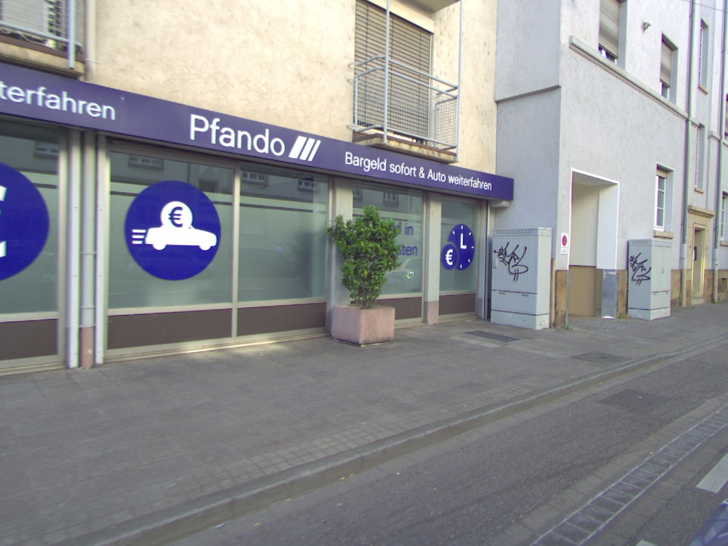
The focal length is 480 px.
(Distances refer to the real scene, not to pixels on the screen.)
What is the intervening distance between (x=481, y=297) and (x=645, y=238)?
4465 millimetres

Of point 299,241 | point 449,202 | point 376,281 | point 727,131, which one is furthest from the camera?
point 727,131

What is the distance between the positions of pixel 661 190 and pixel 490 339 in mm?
9227

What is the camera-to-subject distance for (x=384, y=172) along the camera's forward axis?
7.48 m

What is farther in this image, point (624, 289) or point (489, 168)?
point (624, 289)

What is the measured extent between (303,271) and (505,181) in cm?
469

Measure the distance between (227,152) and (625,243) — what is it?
9635mm

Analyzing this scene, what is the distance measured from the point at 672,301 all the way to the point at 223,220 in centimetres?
1298

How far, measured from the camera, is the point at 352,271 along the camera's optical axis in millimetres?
7600

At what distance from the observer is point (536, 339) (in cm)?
799

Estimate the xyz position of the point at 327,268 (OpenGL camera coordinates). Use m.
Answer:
(-0.57, 0.07, -7.53)

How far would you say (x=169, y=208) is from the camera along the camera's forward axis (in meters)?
5.87

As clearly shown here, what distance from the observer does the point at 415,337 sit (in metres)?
7.55

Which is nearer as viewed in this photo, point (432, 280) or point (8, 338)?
point (8, 338)

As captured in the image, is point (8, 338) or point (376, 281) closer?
point (8, 338)

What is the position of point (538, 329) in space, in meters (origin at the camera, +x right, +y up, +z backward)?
(3.16, -0.99, -8.89)

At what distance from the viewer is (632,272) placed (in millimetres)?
11679

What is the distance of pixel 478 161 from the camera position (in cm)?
994

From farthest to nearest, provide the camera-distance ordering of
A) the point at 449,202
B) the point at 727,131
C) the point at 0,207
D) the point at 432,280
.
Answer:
the point at 727,131 > the point at 449,202 > the point at 432,280 > the point at 0,207

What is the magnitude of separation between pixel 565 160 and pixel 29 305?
9.02 metres

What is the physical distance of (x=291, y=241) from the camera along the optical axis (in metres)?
7.06

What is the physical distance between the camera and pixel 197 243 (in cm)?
607

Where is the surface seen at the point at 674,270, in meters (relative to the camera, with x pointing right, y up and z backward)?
(7.74, 0.05, -12.22)
